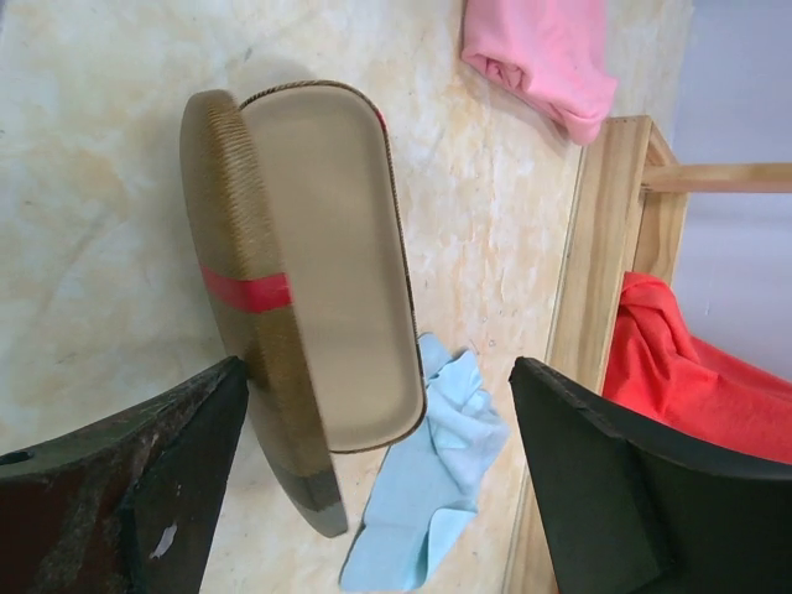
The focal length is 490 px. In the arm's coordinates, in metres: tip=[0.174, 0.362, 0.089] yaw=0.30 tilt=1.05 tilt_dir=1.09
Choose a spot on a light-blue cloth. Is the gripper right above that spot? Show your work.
Light-blue cloth: at (422, 501)
Going straight down, the gripper lands at: (236, 324)
Offset right in the image ≈ 0.131 m
Offset up in the image ≈ -0.149 m
Image right, in the arm's axes = (cos(yaw), sin(yaw)) = (cos(0.30), sin(0.30)) = (0.955, 0.296)
Image up, in the arm's axes = (-sin(yaw), cos(yaw)) = (-0.296, 0.955)
Move = offset right * image right + offset up * image up = 0.131 * (0.955, 0.296) + (-0.149) * (-0.296, 0.955) = (0.169, -0.104) m
Target = tip + move = (0.174, 0.362) + (0.169, -0.104) = (0.343, 0.258) m
Length of the move = sqrt(0.169^2 + (-0.104)^2) = 0.198 m
Lined up (within 0.02 m)? 0.198 >= 0.02, so no
